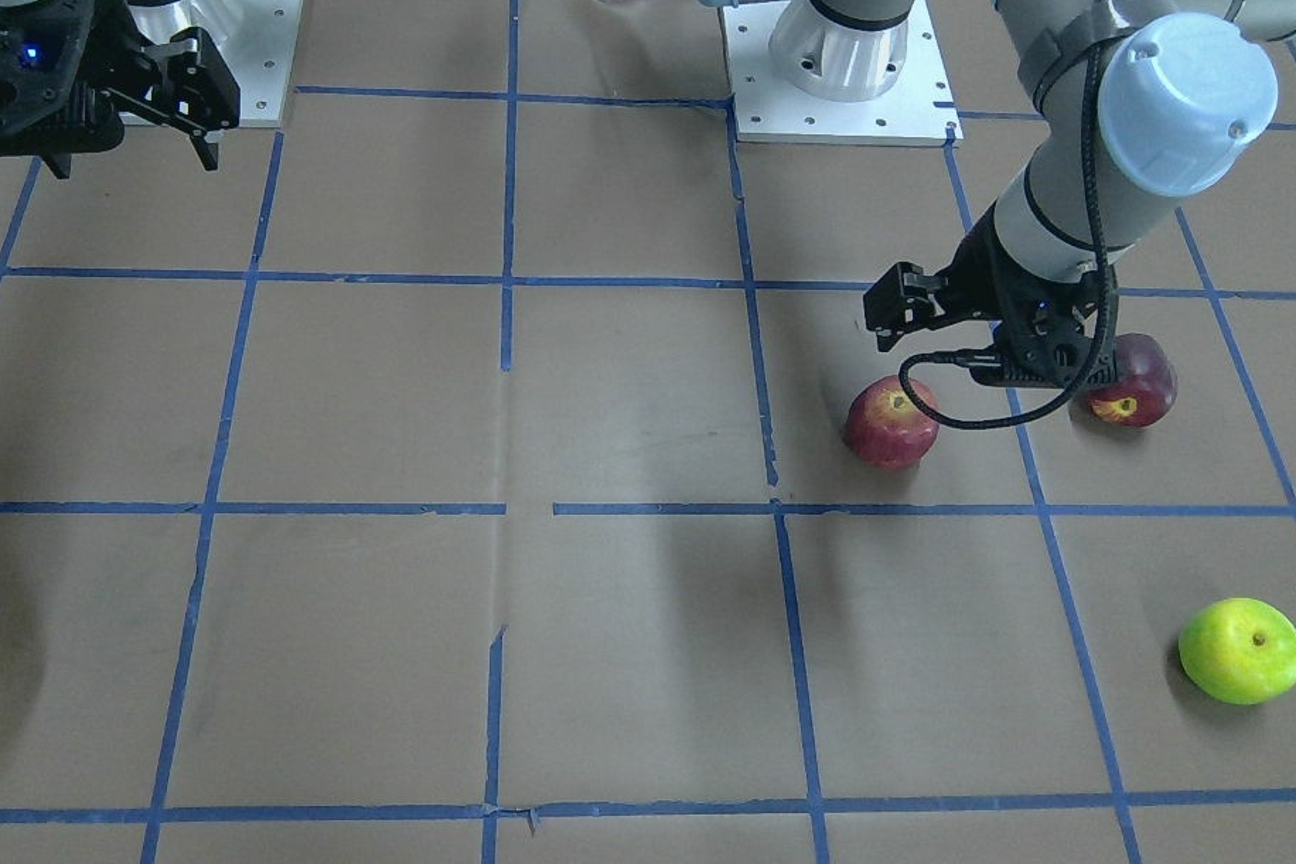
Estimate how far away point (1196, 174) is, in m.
0.477
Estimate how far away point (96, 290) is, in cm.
94.4
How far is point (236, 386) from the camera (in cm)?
89.8
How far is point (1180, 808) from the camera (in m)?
0.761
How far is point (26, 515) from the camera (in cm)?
83.1
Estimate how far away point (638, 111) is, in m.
1.091
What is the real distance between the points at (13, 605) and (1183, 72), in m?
0.877
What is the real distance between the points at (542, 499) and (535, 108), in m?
0.460
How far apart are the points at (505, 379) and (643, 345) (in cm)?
13.5
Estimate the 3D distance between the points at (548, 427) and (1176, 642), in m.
0.557
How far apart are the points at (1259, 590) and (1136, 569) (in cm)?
10.2
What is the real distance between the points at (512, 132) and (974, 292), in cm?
58.1
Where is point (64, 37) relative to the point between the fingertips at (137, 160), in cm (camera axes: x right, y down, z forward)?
3.8, -2.5, -16.3
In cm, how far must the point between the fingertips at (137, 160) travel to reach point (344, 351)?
32.6
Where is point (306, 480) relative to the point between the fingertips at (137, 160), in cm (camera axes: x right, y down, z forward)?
4.5, 23.2, 22.6
